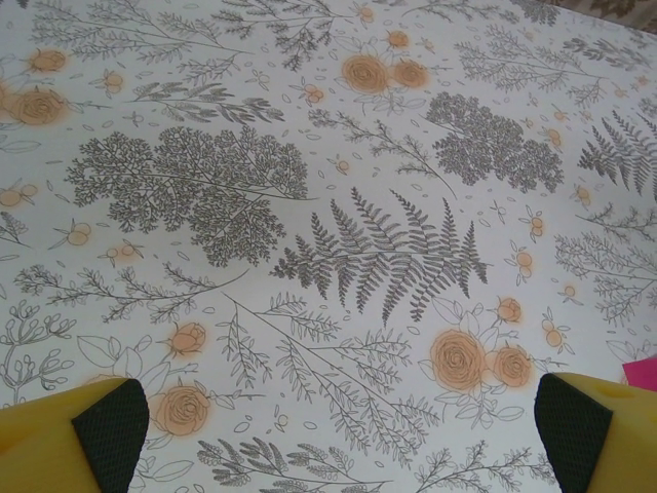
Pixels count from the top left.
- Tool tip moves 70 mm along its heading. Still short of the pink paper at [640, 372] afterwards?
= Yes.
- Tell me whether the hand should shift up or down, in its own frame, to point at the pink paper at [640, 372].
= Down.
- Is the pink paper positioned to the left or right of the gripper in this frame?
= right
